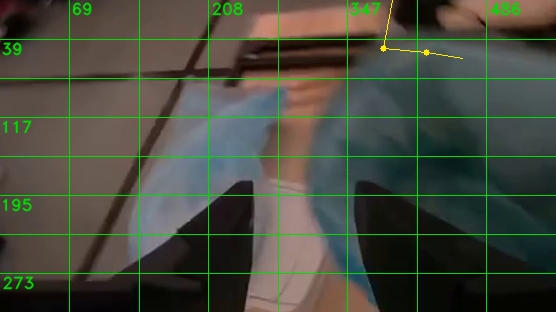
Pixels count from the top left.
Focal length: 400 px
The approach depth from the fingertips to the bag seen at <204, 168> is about 0.396m.
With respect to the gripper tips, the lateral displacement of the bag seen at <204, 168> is 0.103m to the left.
